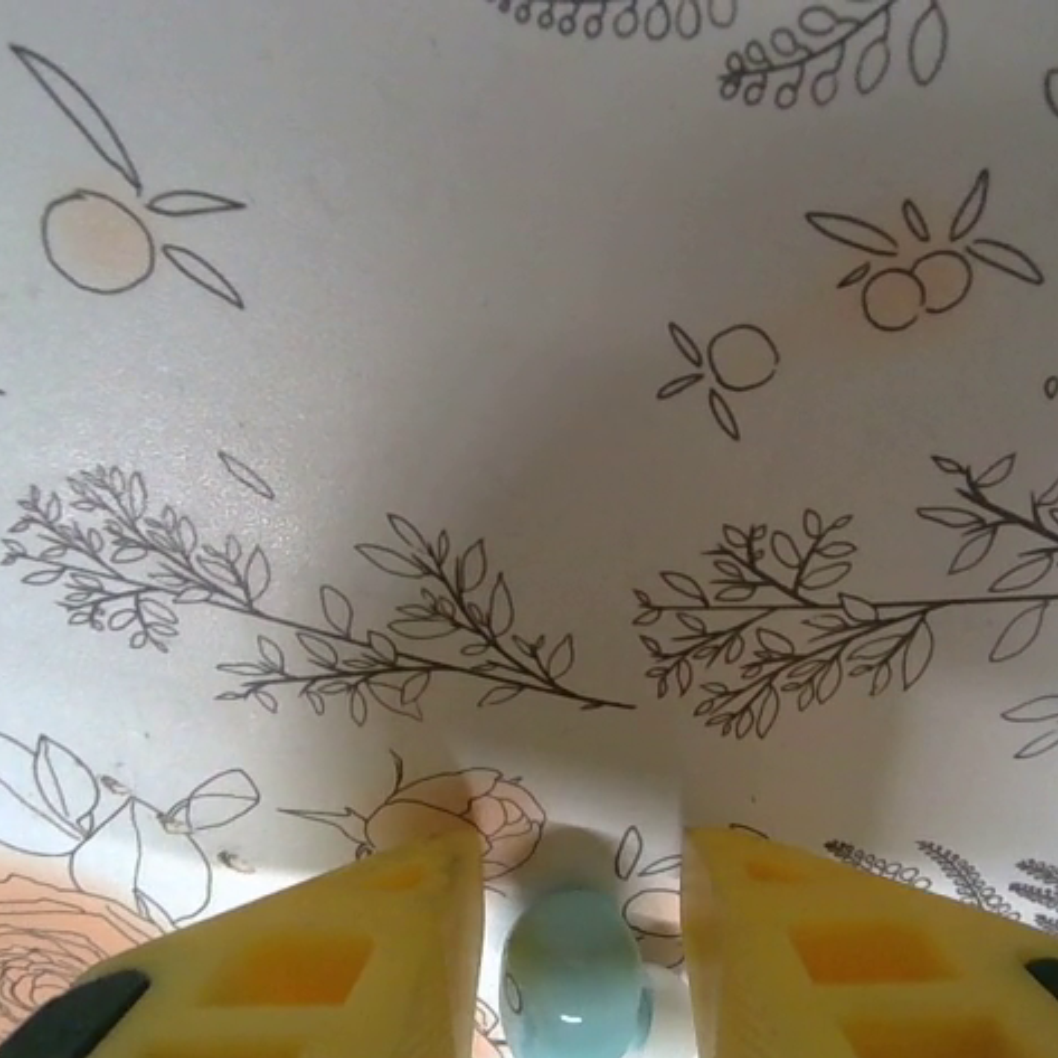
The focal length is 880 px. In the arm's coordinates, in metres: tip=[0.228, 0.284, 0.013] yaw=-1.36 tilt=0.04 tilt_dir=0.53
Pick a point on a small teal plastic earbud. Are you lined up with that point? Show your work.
Small teal plastic earbud: pixel (578, 985)
Where the gripper would land: (583, 851)
Error right in the image ≈ -0.001 m
Error up in the image ≈ -0.010 m
Image right, in the arm's axes = (cos(yaw), sin(yaw)) = (cos(-1.36), sin(-1.36)) = (0.209, -0.978)
Image up, in the arm's axes = (-sin(yaw), cos(yaw)) = (0.978, 0.209)
Move = error right × image right + error up × image up = -0.001 × (0.209, -0.978) + (-0.010) × (0.978, 0.209) = (-0.010, -0.001) m
Goal = tip + move = (0.228, 0.284) + (-0.010, -0.001) = (0.218, 0.283) m
Length of the move = √((-0.010)² + (-0.001)²) = 0.010 m
Lined up (within 0.02 m)? 0.010 < 0.02, so yes
